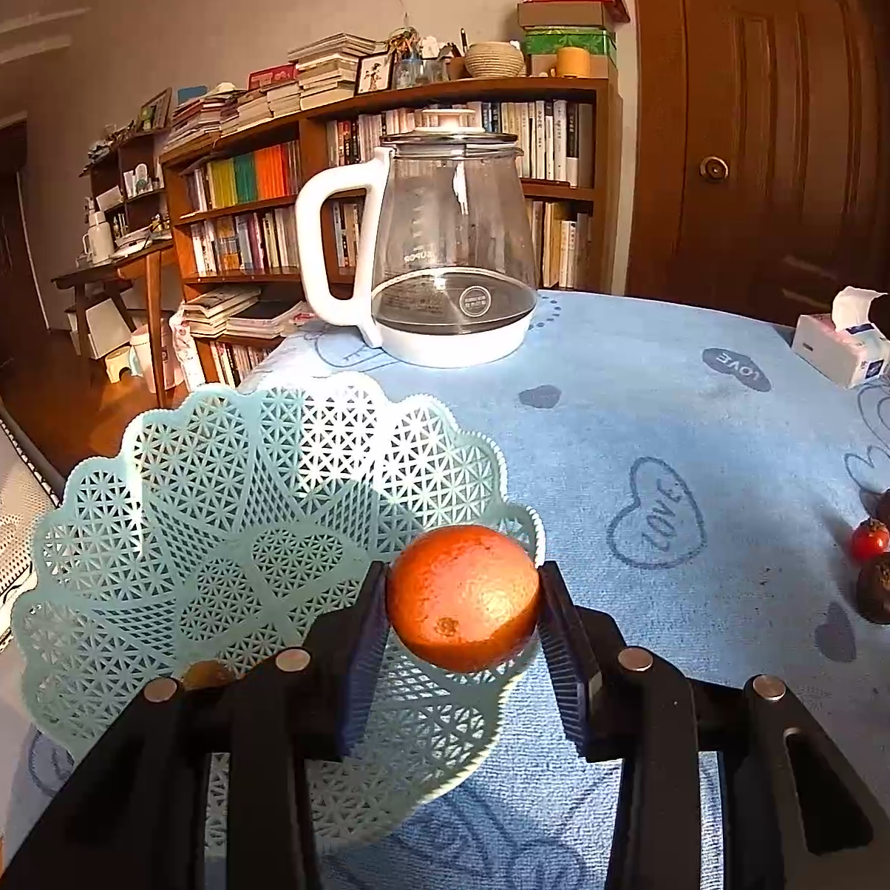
Prompt: Quick one: is the orange under 0.59 inches wide? (yes/no)
Response: No.

Prompt: Which is at a greater distance from the camera, the orange or the pale green basket?
Response: The pale green basket.

